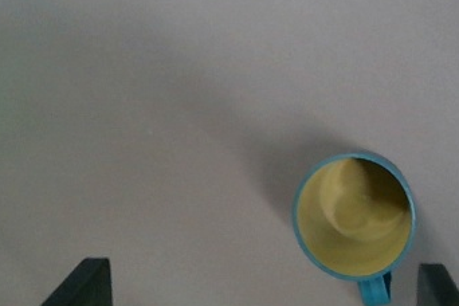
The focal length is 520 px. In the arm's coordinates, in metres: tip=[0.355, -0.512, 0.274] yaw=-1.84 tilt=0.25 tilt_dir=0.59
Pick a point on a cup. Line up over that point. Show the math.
Cup: pixel (354, 210)
Spot straight below the gripper: (350, 191)
Error right in the picture ≈ 0.004 m
Error up in the picture ≈ -0.013 m
Picture right, in the arm's axes = (cos(yaw), sin(yaw)) = (cos(-1.84), sin(-1.84)) = (-0.266, -0.964)
Picture up, in the arm's axes = (-sin(yaw), cos(yaw)) = (0.964, -0.266)
Move = error right × picture right + error up × picture up = 0.004 × (-0.266, -0.964) + (-0.013) × (0.964, -0.266) = (-0.014, 0.000) m
New position = tip + move = (0.355, -0.512) + (-0.014, 0.000) = (0.341, -0.512) m
Distance to move = √((-0.014)² + 0.000²) = 0.014 m
Already lined up (within 0.02 m)? 0.014 < 0.02, so yes
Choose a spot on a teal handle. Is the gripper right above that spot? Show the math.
Teal handle: pixel (372, 289)
Spot straight below the gripper: (350, 191)
Error right in the picture ≈ 0.021 m
Error up in the picture ≈ -0.057 m
Picture right, in the arm's axes = (cos(yaw), sin(yaw)) = (cos(-1.84), sin(-1.84)) = (-0.266, -0.964)
Picture up, in the arm's axes = (-sin(yaw), cos(yaw)) = (0.964, -0.266)
Move = error right × picture right + error up × picture up = 0.021 × (-0.266, -0.964) + (-0.057) × (0.964, -0.266) = (-0.061, -0.005) m
New position = tip + move = (0.355, -0.512) + (-0.061, -0.005) = (0.294, -0.517) m
Distance to move = √((-0.061)² + (-0.005)²) = 0.061 m
Lined up (within 0.02 m)? 0.061 ≥ 0.02, so no
